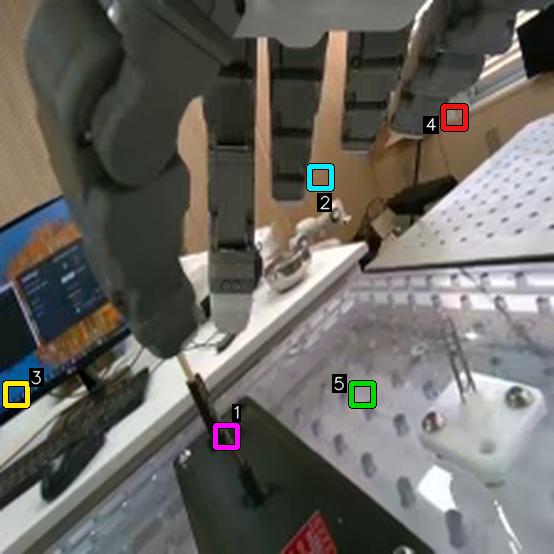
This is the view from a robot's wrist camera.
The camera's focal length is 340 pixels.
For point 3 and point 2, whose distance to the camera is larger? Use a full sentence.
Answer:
As for point 3 and point 2, the farther away is point 2.
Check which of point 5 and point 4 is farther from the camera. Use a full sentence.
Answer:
As for point 5 and point 4, the farther away is point 4.
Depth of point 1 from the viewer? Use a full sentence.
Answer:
The distance from the camera to point 1 comes out to 6.9 inches.
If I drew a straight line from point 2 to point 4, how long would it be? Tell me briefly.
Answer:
Between point 2 and point 4, the distance is 45.1 inches.
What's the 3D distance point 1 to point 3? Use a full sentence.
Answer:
Measured point to point, point 1 and point 3 are 35.2 inches apart.
